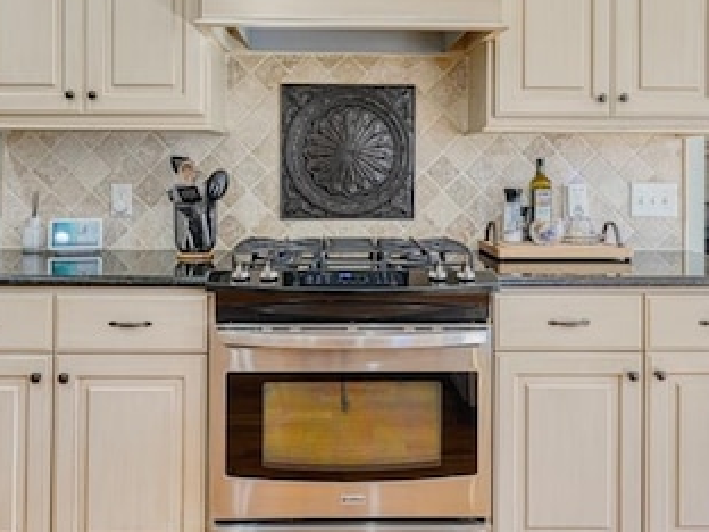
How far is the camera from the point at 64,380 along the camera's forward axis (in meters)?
2.35

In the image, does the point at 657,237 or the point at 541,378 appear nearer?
the point at 541,378

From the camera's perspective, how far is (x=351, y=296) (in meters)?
2.26

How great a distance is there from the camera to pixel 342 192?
298 centimetres

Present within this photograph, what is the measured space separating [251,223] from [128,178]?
476 millimetres

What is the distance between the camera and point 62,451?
93.3 inches

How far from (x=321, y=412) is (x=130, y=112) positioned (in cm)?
112

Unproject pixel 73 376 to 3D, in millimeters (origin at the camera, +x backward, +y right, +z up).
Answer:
(-2353, -795, -307)

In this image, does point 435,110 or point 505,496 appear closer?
point 505,496

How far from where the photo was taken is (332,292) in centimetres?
225

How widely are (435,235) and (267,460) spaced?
1.08m

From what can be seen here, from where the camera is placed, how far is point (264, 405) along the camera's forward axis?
233 centimetres

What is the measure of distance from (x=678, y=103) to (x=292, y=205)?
136 cm

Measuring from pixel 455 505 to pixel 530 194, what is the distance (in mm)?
1154

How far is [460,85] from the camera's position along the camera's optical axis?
2.96 meters

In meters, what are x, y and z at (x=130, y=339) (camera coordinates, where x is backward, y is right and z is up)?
(-2.35, -0.63, -0.20)

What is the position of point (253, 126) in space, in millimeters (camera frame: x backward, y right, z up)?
(-2955, -370, 514)

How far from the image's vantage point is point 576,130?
2.66 meters

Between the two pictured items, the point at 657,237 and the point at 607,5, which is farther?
the point at 657,237

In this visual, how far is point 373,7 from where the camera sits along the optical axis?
2367mm

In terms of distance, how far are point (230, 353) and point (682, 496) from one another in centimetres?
136
